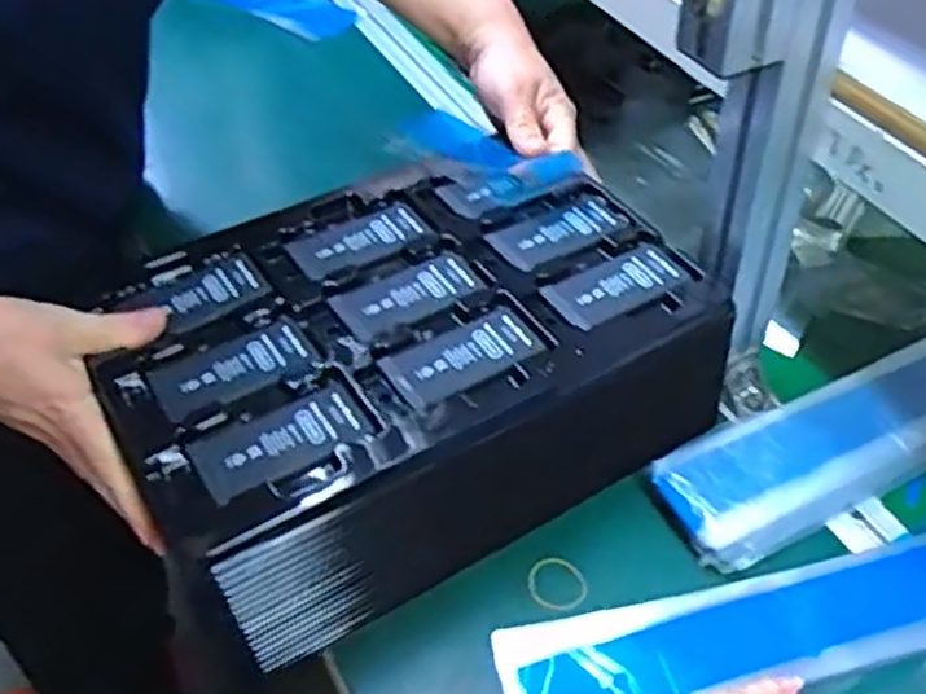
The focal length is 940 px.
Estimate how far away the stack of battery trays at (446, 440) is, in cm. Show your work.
Edge pixels: (148, 509), (699, 268)
Actual size ~ 37.4 cm
Size in the image = sqrt((699 - 148)**2 + (509 - 268)**2) = 601 px
Depth = focal length * actual size / size in the image = 940 * 37.4 / 601 = 58.5 cm
